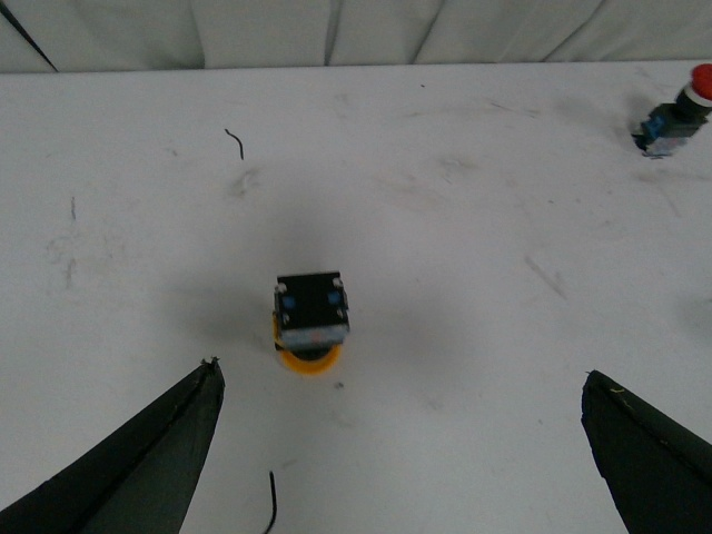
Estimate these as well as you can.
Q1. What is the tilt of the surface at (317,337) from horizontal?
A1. approx. 90 deg

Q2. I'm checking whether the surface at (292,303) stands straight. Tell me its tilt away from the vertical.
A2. approx. 85 deg

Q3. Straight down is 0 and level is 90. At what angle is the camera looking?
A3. approx. 29 deg

